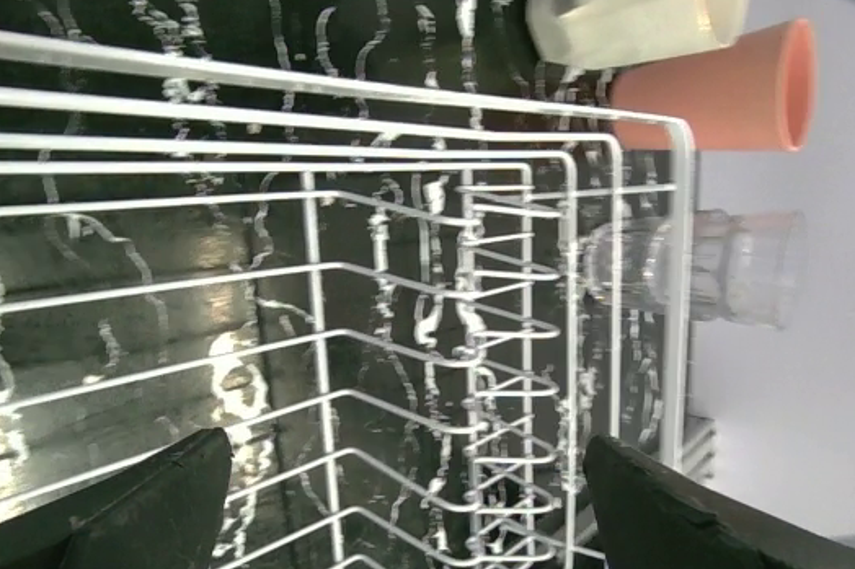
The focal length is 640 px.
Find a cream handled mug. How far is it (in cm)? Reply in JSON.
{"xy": [599, 15], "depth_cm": 36.8}
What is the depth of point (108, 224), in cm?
23.4
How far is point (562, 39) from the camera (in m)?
0.40
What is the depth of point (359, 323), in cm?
33.3
